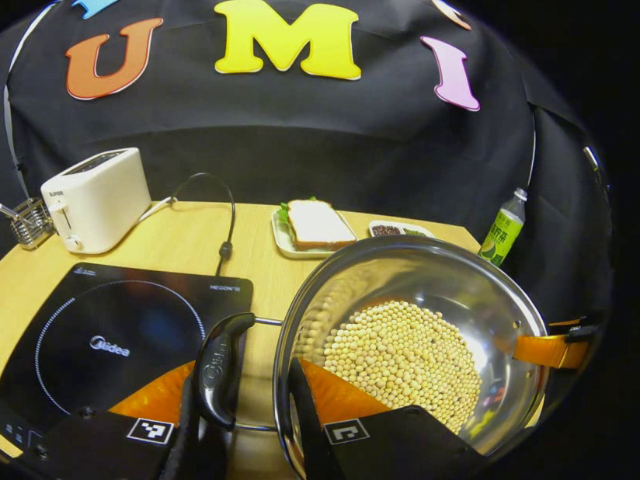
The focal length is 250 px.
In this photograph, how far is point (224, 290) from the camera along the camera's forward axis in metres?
0.25

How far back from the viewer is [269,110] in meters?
0.48

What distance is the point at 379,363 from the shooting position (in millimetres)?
189

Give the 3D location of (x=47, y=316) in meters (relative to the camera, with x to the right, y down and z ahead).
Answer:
(-0.297, 0.095, 0.135)

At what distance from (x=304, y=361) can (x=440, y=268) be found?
7.27 inches

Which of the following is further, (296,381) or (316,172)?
(316,172)

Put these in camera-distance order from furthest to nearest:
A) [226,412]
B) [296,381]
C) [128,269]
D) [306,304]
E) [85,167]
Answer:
[85,167] > [128,269] > [306,304] > [296,381] > [226,412]

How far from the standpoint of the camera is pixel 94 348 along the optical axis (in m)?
0.14

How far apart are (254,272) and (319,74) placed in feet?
1.66

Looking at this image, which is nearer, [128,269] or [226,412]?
[226,412]

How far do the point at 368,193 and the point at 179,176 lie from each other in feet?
1.59

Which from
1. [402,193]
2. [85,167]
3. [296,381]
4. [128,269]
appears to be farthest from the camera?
[402,193]

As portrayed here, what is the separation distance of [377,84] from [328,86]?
121mm

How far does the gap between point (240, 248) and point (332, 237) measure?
0.15 metres

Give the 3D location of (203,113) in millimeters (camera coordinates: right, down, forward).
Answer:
(-241, -337, 453)

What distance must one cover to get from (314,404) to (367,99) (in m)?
0.63

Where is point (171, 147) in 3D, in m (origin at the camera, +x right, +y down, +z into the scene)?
(-0.336, -0.264, 0.477)

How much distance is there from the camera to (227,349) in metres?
0.12

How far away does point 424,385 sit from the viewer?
0.17 m

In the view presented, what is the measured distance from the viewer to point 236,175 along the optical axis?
556 millimetres

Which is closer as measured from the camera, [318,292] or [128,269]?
[318,292]

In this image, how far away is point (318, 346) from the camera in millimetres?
189

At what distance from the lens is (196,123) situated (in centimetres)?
46.1
